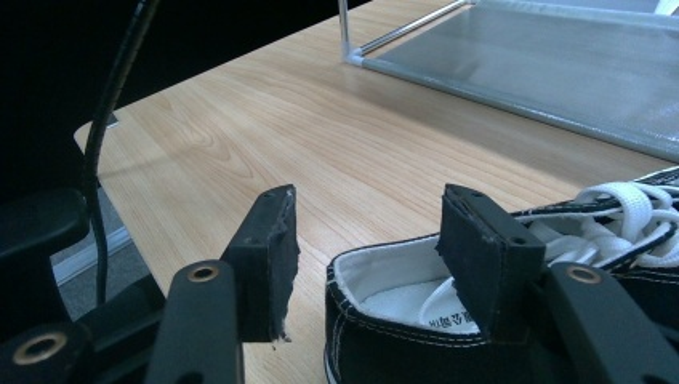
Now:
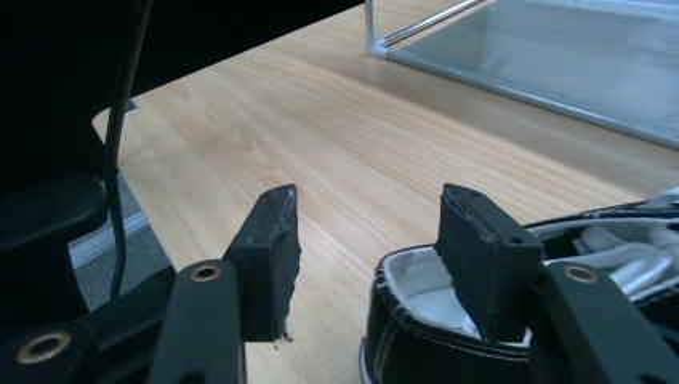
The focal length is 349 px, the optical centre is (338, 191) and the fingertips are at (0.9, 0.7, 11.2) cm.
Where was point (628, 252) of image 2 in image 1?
[562, 244]
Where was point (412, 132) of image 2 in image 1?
[384, 137]
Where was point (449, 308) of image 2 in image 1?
[410, 304]
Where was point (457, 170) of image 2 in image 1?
[426, 173]
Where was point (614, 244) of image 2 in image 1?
[553, 237]
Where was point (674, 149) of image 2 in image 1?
[631, 149]
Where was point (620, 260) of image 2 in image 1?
[557, 252]
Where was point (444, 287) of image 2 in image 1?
[407, 284]
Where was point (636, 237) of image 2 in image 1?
[571, 231]
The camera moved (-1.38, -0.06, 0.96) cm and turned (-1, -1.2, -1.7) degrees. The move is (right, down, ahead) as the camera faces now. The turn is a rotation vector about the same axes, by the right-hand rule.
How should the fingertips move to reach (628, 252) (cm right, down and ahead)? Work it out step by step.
Match in image 1: (562, 244)
Lens distortion: small
Corrected for the turn = (562, 244) rotated by (1, 1.2, 1.7) degrees = (570, 245)
Disparity in x = 570 - 628 = -58 px
Pixels from centre = 570 - 338 = 232 px
Depth = (focal length * move right - pixels from centre * move ahead) / disparity = (349 * (-1.38) - 232 * 0.96) / (-58) = (-481.62 - 222.72) / (-58) = -704.34 / (-58) = 12.1 cm
Right of the camera = (x - centre x) * depth / focal length = (628 - 338) * 12.1 / 349 = 10.1 cm
Down from the camera = (y - centre y) * depth / focal length = (252 - 191) * 12.1 / 349 = 2.1 cm
From the fingertips = (right, down, depth) - fingertips = (10.1, 2.1, 12.1) - (0.9, 0.7, 11.2) = (9.2, 1.4, 0.9) cm
Would closing now pinch that exact spot? no
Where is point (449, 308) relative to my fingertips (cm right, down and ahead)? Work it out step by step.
Match in image 1: (410, 304)
Lens distortion: small
Corrected for the turn = (410, 304) rotated by (1, 1.2, 1.7) degrees = (414, 300)
Disparity in x = 414 - 449 = -35 px
Pixels from centre = 414 - 338 = 76 px
Depth = (focal length * move right - pixels from centre * move ahead) / disparity = (349 * (-1.38) - 76 * 0.96) / (-35) = (-481.62 - 72.96) / (-35) = -554.58 / (-35) = 15.8 cm
Right of the camera = (x - centre x) * depth / focal length = (449 - 338) * 15.8 / 349 = 5.0 cm
Down from the camera = (y - centre y) * depth / focal length = (308 - 191) * 15.8 / 349 = 5.3 cm
From the fingertips = (right, down, depth) - fingertips = (5.0, 5.3, 15.8) - (0.9, 0.7, 11.2) = (4.1, 4.6, 4.6) cm
Would closing now pinch that exact spot? no
